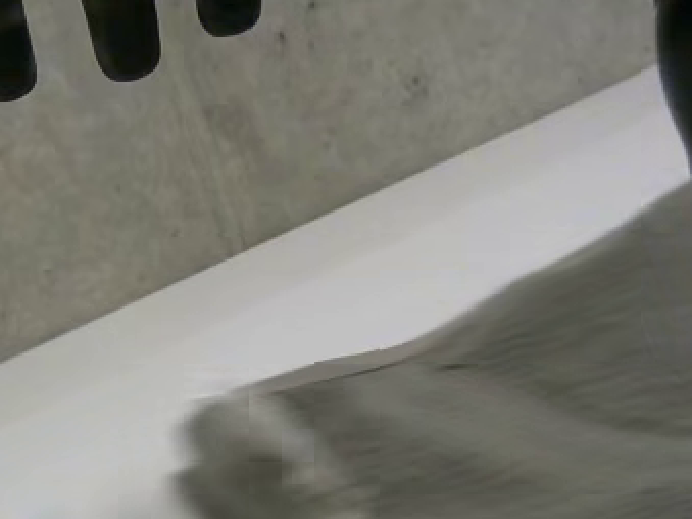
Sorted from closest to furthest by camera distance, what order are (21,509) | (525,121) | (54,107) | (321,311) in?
(21,509) → (321,311) → (54,107) → (525,121)

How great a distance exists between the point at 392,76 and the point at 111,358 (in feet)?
1.219

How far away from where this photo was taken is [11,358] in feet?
1.940

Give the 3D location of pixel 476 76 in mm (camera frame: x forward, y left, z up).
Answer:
(788, -120, 169)

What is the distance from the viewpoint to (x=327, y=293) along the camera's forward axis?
516mm

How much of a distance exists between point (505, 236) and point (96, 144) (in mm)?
316

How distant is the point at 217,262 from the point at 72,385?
200mm

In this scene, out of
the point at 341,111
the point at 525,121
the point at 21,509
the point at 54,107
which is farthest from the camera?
the point at 525,121

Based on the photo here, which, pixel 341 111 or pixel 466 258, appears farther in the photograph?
pixel 341 111

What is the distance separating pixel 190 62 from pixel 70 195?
5.69 inches

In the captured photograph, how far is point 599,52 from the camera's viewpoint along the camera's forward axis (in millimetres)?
861

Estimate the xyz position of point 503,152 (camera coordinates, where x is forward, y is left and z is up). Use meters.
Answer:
(0.728, -0.134, 0.091)

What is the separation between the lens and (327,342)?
447 mm

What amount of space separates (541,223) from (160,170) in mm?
301

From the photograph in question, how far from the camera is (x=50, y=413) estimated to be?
0.470 m

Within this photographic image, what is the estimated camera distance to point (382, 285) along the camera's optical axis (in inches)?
19.78

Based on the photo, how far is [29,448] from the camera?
435mm

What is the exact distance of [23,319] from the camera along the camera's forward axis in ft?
1.956

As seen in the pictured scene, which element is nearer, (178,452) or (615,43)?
(178,452)

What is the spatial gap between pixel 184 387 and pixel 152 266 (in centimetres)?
21.7

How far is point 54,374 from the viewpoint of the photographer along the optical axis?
53.2 cm

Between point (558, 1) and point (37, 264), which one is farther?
point (558, 1)

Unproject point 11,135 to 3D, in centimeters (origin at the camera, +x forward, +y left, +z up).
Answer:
(58.4, 24.9, 9.3)
